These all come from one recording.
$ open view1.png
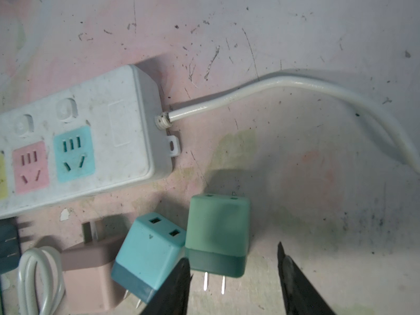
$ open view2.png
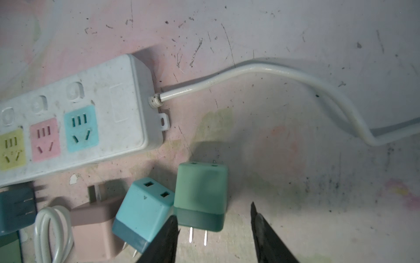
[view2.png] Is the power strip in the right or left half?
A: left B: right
A
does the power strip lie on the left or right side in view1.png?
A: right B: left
B
